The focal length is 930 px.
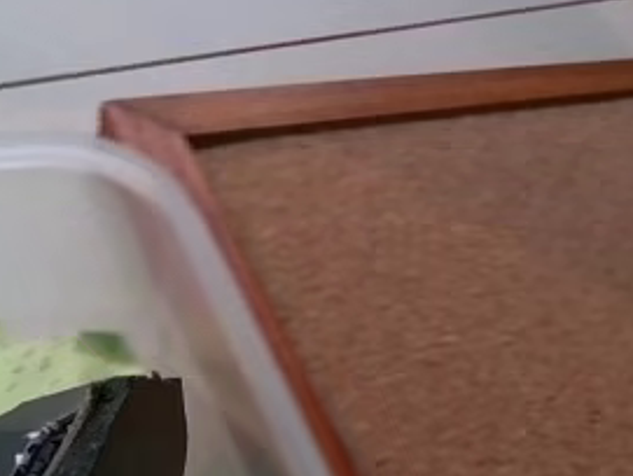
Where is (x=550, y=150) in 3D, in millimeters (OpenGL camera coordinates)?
(89, 33, -347)

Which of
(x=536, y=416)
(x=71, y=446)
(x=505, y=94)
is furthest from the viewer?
(x=505, y=94)

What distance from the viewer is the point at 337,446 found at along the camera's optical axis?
0.232 metres

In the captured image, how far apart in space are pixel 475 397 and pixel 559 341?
4.1 cm

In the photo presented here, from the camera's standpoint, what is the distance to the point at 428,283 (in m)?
0.282

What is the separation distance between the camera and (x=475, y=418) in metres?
0.250

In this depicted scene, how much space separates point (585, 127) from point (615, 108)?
0.082 feet

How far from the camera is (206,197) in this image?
11.05 inches

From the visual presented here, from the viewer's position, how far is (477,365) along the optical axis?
0.866 feet

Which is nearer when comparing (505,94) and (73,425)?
(73,425)

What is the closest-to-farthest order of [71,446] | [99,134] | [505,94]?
[71,446] < [99,134] < [505,94]

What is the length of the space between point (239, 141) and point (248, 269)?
53mm

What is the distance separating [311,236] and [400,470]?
0.081 m

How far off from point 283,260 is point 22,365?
0.278 ft

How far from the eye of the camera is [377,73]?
34.5 centimetres

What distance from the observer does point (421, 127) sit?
334 mm

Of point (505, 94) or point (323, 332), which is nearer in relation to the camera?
point (323, 332)

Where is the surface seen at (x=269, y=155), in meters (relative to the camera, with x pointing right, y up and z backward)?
(-0.014, 0.026, -0.301)

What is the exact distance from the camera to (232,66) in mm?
325

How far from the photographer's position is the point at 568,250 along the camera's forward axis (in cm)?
31.0

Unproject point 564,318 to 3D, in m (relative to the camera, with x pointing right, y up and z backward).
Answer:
(0.079, -0.026, -0.287)
